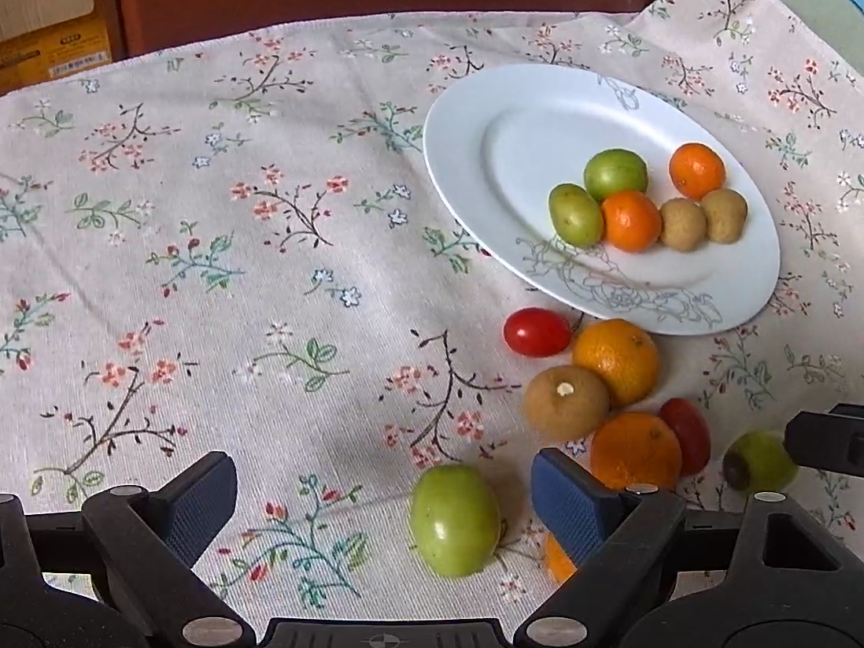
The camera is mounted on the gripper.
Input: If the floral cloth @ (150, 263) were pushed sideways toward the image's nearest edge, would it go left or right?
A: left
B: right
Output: A: left
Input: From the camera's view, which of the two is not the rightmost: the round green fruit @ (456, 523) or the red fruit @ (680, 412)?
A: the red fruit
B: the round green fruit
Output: B: the round green fruit
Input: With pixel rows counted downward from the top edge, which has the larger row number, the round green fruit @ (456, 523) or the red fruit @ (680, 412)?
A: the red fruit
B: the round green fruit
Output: B: the round green fruit
